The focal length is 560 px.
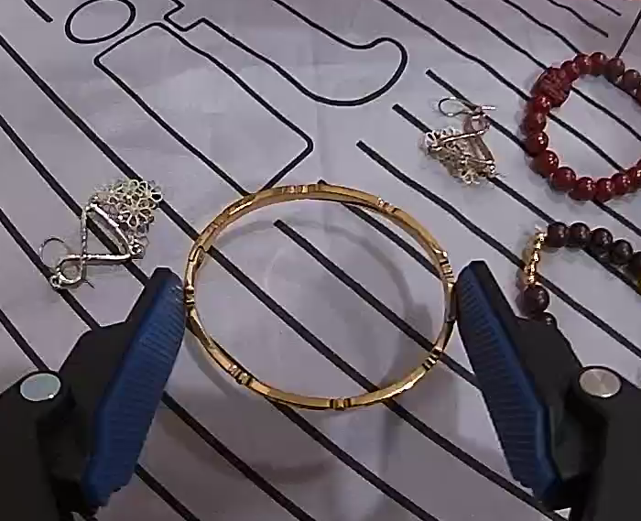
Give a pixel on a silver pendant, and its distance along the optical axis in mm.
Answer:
(110, 229), 151 mm

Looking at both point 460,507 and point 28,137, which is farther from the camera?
point 28,137

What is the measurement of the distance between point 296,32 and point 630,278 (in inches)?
5.51

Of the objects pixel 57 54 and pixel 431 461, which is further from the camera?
pixel 57 54

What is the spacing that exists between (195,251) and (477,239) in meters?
0.080

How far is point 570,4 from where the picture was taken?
20.2cm

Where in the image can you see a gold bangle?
(316, 192)

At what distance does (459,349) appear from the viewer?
149mm

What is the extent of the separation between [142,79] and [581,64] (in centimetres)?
15.8

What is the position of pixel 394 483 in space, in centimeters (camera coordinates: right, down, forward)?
(1.8, 5.7, 13.5)

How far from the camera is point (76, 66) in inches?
6.66

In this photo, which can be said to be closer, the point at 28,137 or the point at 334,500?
the point at 334,500

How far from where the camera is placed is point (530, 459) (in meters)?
0.073

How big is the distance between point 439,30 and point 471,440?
140 mm

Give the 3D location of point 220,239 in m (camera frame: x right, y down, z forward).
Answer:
(-0.028, -0.005, 0.154)

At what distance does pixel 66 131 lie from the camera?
0.160 meters

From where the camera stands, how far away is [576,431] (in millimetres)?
73

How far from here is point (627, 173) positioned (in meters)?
0.170

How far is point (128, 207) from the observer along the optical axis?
0.154 meters
